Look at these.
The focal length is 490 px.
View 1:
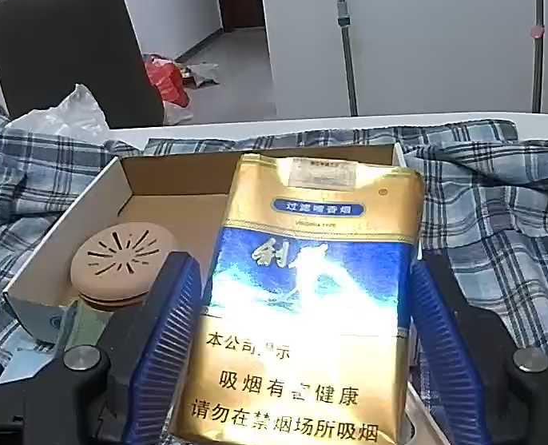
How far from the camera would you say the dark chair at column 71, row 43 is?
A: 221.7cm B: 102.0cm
B
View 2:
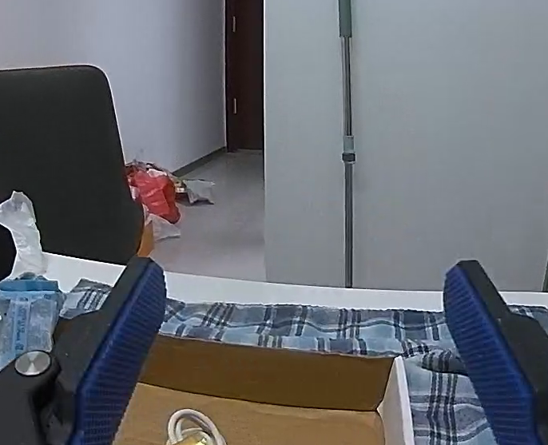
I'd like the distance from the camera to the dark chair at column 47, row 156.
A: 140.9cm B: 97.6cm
B
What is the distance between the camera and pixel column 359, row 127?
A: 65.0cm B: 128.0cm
B
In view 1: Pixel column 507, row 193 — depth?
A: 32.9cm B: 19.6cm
A
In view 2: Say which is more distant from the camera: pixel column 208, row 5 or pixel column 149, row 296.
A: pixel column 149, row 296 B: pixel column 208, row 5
B
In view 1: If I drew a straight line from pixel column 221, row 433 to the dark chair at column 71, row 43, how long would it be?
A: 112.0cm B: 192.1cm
A
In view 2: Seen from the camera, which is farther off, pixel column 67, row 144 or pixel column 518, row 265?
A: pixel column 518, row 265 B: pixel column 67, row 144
A
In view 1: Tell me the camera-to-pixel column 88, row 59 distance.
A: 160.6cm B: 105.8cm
B
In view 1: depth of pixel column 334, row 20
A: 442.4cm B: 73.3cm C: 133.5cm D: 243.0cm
C
